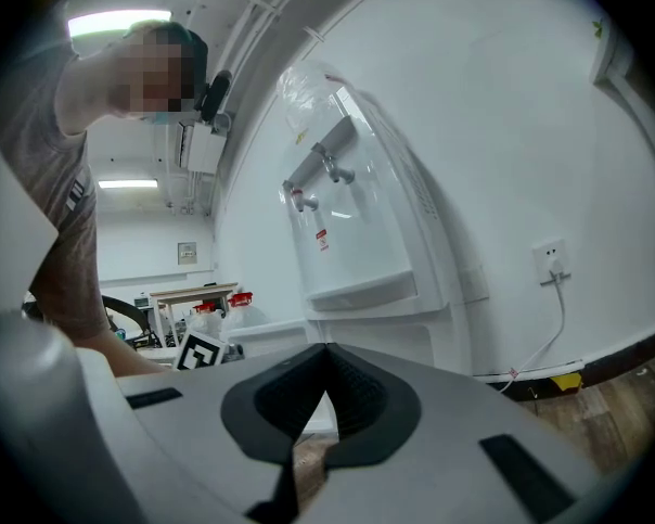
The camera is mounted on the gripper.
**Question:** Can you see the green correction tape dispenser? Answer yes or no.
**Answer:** No

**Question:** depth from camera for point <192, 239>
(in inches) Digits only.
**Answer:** 136.9

